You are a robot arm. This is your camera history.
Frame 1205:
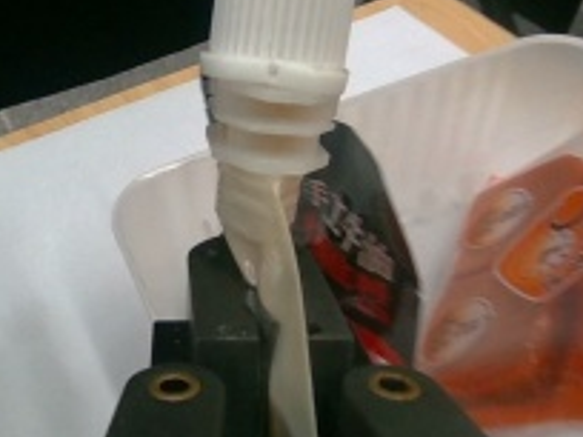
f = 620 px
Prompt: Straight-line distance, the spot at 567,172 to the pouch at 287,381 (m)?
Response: 0.240 metres

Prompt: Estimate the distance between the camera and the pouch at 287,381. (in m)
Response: 0.080 metres

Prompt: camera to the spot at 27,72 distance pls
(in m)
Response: 1.063 metres

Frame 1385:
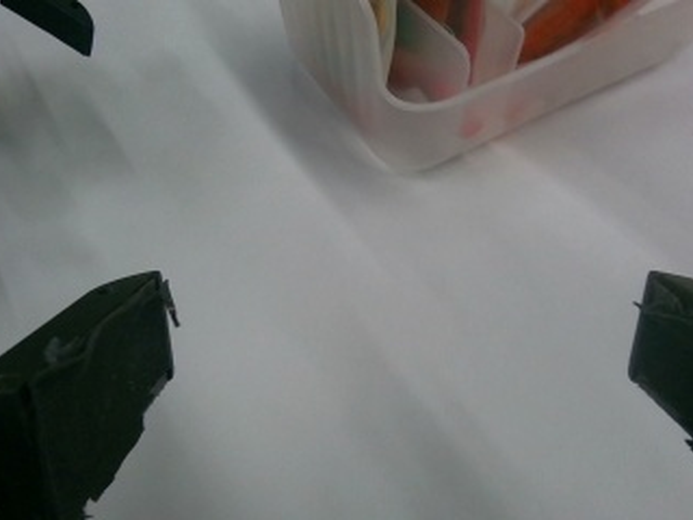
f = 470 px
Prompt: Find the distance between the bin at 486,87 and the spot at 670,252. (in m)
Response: 0.112 metres

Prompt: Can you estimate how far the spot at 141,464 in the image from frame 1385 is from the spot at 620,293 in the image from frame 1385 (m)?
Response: 0.202 metres

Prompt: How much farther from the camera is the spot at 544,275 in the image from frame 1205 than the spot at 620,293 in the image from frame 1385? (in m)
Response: 0.052 metres

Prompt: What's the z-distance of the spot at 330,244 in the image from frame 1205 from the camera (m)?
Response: 0.186 metres

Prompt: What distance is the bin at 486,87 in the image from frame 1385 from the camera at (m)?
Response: 0.189 metres

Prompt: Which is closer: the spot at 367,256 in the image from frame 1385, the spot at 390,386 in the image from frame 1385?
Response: the spot at 390,386 in the image from frame 1385

